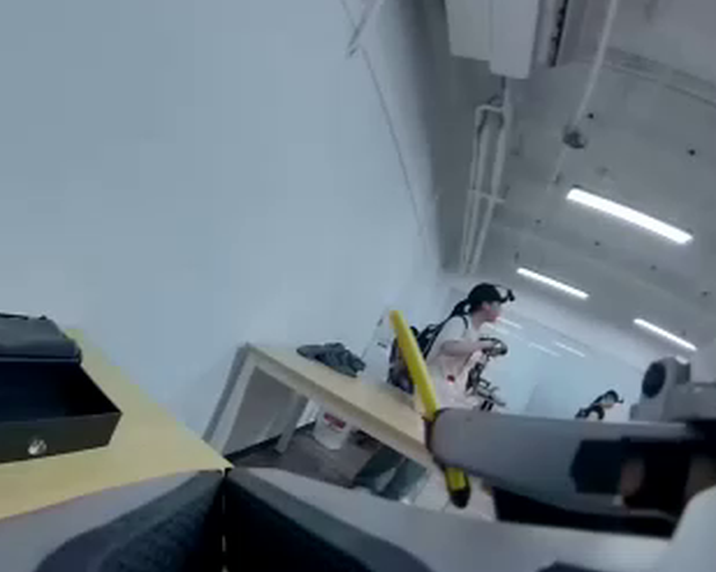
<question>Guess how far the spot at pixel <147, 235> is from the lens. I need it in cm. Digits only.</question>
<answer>76.4</answer>
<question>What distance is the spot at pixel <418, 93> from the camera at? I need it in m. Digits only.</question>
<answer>2.381</answer>
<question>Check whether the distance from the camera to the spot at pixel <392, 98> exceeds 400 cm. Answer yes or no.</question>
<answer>no</answer>
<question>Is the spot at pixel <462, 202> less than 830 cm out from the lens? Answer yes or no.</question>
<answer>yes</answer>
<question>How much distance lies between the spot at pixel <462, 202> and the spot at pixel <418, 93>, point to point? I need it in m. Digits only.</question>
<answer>2.173</answer>
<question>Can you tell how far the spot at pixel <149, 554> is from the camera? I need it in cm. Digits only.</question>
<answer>5.6</answer>
